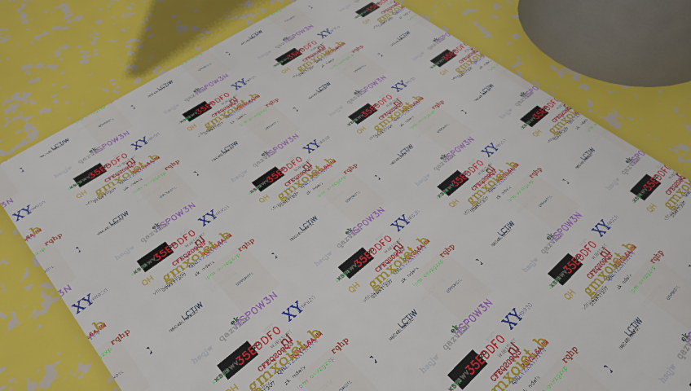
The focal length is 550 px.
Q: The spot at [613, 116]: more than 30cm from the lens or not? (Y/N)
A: N
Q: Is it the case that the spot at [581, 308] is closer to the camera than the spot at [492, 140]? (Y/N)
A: Y
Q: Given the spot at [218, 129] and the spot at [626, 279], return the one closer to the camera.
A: the spot at [626, 279]
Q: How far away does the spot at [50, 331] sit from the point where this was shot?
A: around 19.3cm
